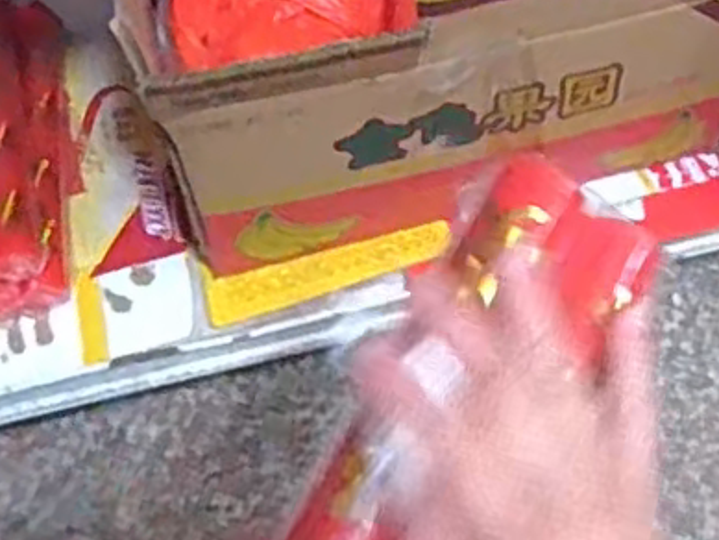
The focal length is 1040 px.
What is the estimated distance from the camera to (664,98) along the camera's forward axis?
2.426 ft

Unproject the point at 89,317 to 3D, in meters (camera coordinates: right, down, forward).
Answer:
(-0.204, 0.033, 0.822)

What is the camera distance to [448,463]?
286 millimetres

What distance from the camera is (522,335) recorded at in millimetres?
311

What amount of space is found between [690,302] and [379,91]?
407 millimetres

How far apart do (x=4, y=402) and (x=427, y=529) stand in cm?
58.2

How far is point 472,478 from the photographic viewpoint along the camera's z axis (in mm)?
283

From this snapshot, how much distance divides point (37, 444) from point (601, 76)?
1.816ft

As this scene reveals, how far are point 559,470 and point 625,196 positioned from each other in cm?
55.9

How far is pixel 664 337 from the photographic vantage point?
90.7 centimetres

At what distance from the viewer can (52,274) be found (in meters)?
0.828

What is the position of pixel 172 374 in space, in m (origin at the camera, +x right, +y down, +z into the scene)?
(-0.136, 0.074, 0.796)

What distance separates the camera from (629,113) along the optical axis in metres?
0.745

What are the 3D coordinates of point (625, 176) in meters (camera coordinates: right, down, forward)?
(0.214, -0.075, 0.820)

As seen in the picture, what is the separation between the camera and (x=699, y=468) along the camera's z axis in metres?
0.850

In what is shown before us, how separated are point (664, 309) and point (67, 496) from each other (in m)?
0.524

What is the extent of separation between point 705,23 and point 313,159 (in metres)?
0.283

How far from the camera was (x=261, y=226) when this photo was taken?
768mm
